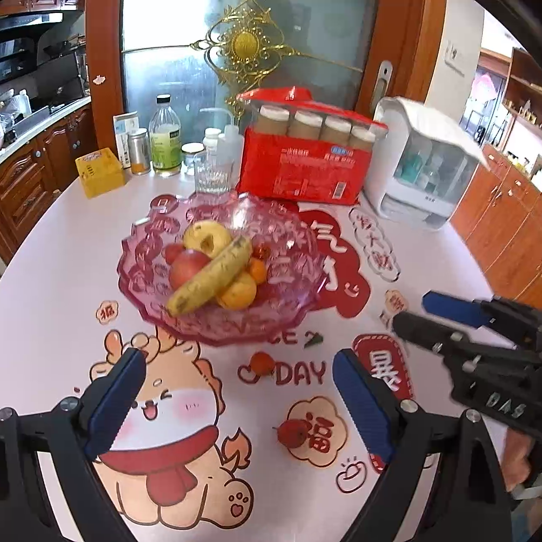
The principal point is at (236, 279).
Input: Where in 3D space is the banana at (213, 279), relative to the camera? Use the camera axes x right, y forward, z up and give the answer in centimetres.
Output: (-2.5, 28.1, 0.3)
